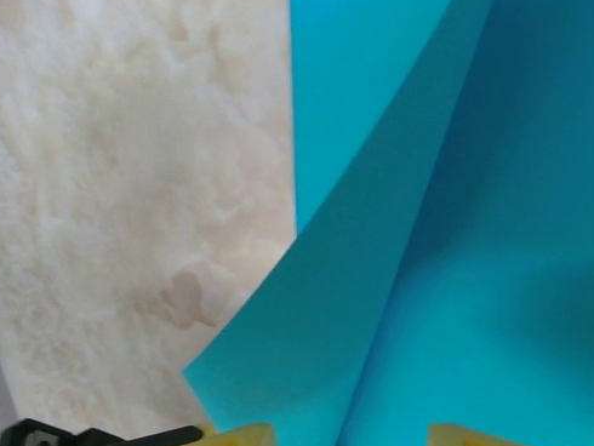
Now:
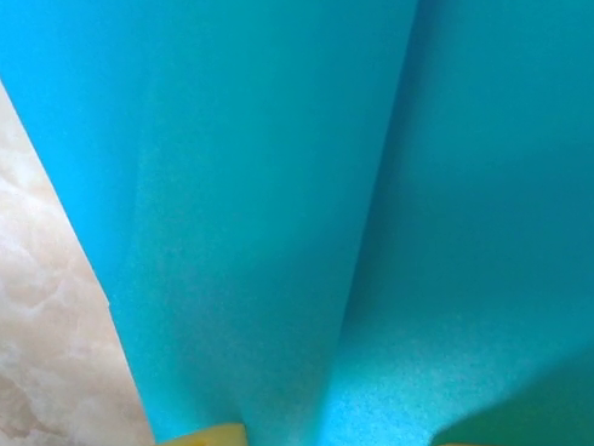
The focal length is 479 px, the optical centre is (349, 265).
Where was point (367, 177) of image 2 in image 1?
[451, 110]
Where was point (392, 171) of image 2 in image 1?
[465, 106]
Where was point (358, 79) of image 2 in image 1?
[453, 54]
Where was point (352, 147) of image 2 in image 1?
[445, 92]
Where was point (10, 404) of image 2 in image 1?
[193, 299]
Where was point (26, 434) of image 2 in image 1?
[194, 327]
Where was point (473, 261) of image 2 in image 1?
[504, 162]
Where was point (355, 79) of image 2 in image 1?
[452, 54]
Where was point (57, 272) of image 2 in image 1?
[261, 184]
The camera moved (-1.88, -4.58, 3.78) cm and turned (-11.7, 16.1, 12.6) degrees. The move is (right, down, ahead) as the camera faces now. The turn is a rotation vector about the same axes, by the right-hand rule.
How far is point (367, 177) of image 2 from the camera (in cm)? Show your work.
Match in image 1: (451, 110)
Lens distortion: small
Corrected for the turn = (451, 110) rotated by (11.7, -16.1, -12.6) degrees = (268, -10)
Shift in y = -10 - 177 = -187 px
Pixels from centre = -10 - 265 = -275 px
Depth = (focal length × move down - pixels from centre × move ahead) / shift = (479 × (-4.58) - (-275) × 3.78) / (-187) = (-2193.82 - (-1039.5)) / (-187) = -1154.32 / (-187) = 6.2 cm
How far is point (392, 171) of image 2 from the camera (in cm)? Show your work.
Match in image 1: (465, 106)
Lens distortion: small
Corrected for the turn = (465, 106) rotated by (11.7, -16.1, -12.6) degrees = (282, -17)
Shift in y = -17 - 171 = -188 px
Pixels from centre = -17 - 265 = -282 px
Depth = (focal length × move down - pixels from centre × move ahead) / shift = (479 × (-4.58) - (-282) × 3.78) / (-188) = (-2193.82 - (-1065.96)) / (-188) = -1127.86 / (-188) = 6.0 cm
